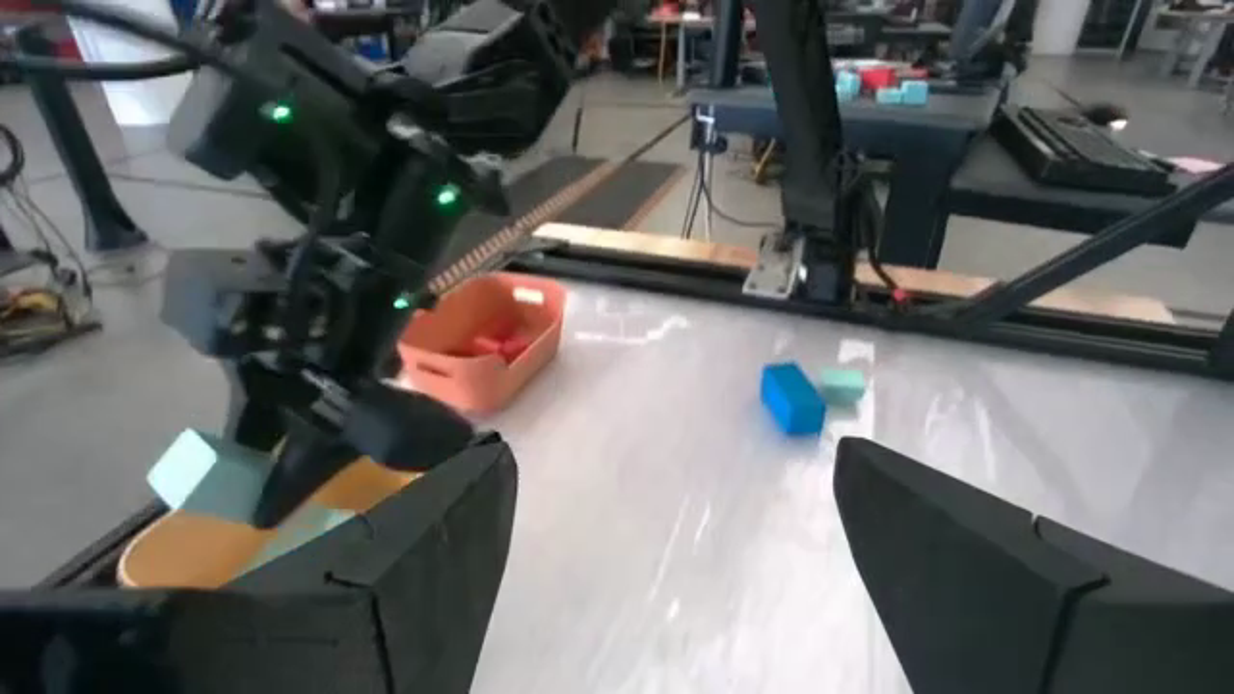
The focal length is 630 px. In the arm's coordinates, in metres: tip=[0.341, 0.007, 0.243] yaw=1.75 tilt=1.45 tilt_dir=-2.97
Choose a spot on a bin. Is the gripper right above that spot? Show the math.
Bin: pixel (213, 550)
Spot straight below the gripper: below the picture
Gap right in the picture: about -0.238 m
Gap up in the picture: about 0.175 m
Picture right, in the arm's axes = (cos(yaw), sin(yaw)) = (cos(1.75), sin(1.75)) = (-0.178, 0.984)
Picture up, in the arm's axes = (-sin(yaw), cos(yaw)) = (-0.984, -0.178)
Move = gap right * picture right + gap up * picture up = -0.238 * (-0.178, 0.984) + 0.175 * (-0.984, -0.178) = (-0.130, -0.265) m
Goal = tip + move = (0.341, 0.007) + (-0.130, -0.265) = (0.211, -0.258) m
Length of the move = sqrt((-0.130)^2 + (-0.265)^2) = 0.295 m
Lined up (within 0.02 m)? 0.295 >= 0.02, so no
